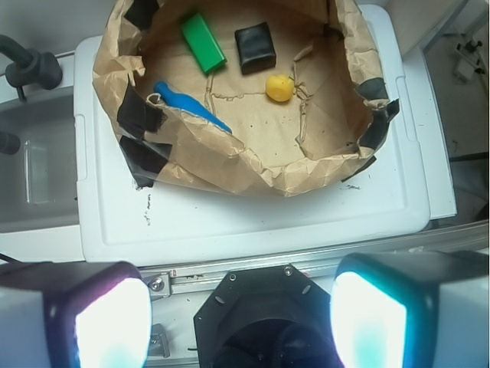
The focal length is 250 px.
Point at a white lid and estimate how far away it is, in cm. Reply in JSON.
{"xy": [230, 222], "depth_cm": 28.8}
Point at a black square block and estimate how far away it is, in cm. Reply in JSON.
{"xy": [254, 47], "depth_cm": 28.3}
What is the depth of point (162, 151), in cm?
21.8
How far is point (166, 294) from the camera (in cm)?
27.8
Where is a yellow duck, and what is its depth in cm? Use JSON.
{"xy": [279, 87], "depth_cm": 27.5}
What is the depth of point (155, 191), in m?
0.295
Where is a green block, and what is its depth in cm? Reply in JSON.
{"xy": [203, 42], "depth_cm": 28.5}
